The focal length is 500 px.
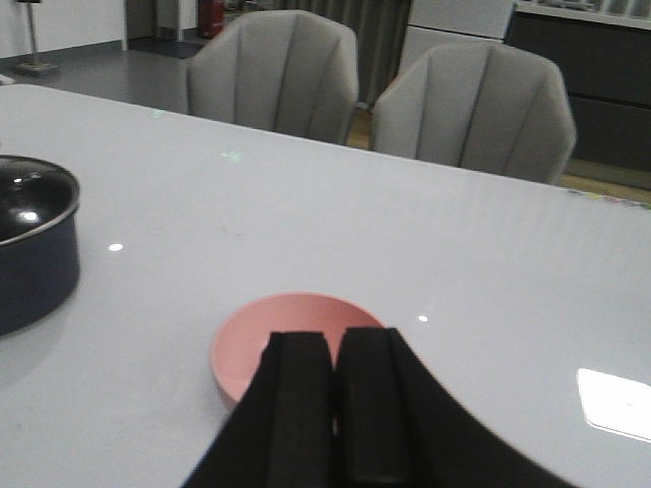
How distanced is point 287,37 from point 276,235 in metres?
0.962

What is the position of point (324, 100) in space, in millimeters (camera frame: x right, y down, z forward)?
(6, -355, 1346)

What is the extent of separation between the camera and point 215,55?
1370 mm

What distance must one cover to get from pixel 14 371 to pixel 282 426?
0.391 meters

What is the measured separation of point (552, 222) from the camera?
2.420 feet

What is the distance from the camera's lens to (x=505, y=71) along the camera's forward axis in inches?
49.44

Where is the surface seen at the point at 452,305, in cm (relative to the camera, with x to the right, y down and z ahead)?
(13.6, 7.7, 52.9)

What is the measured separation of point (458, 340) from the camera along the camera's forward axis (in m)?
0.480

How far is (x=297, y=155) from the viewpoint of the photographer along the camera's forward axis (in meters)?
0.873

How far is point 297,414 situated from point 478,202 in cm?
73.5

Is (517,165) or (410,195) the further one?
(517,165)

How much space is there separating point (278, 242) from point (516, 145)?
86.3 cm

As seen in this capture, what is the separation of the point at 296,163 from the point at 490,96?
26.64 inches

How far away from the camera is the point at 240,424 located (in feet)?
0.263

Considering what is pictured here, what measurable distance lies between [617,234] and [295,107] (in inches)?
36.52

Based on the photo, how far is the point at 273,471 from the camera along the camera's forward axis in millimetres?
73

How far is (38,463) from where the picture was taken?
324 mm

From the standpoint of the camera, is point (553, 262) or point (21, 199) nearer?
point (21, 199)

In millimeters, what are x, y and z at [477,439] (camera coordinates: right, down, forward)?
(23, 31, 75)

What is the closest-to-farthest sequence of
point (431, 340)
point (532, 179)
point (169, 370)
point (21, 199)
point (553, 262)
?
point (169, 370) → point (431, 340) → point (21, 199) → point (553, 262) → point (532, 179)

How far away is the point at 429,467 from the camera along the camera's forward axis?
0.070 m

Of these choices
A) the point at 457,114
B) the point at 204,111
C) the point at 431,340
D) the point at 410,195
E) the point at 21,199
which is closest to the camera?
the point at 431,340

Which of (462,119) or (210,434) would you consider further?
(462,119)
